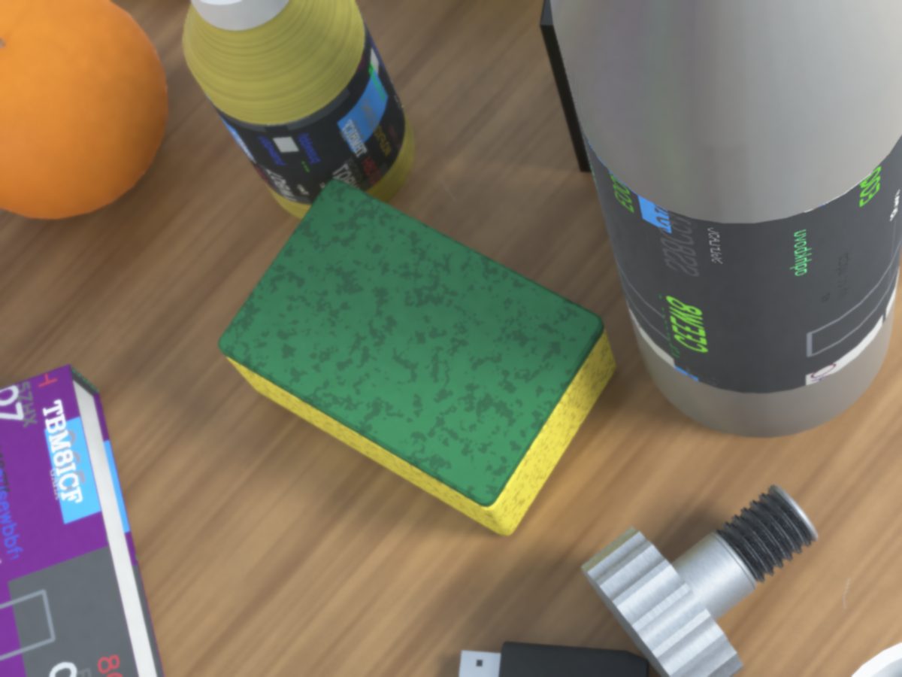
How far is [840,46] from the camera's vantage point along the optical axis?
319 mm

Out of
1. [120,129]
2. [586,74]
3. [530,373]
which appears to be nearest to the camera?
[586,74]

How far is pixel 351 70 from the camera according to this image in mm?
489

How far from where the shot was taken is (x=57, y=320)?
22.10 inches

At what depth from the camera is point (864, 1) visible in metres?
0.317

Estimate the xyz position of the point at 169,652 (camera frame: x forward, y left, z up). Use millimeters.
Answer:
(513, 84, -94)

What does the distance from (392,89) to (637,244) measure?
0.503ft

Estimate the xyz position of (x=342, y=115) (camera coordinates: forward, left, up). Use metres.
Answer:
(0.499, 0.032, 0.065)

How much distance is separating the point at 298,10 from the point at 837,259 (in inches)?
6.59

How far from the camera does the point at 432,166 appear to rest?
1.820ft

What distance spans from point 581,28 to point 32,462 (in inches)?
10.08

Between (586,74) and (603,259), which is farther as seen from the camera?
(603,259)

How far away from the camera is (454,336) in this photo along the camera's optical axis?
48.9cm

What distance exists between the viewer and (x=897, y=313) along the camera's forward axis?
0.506m

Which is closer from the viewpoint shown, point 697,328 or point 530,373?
point 697,328

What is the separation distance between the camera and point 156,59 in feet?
1.795
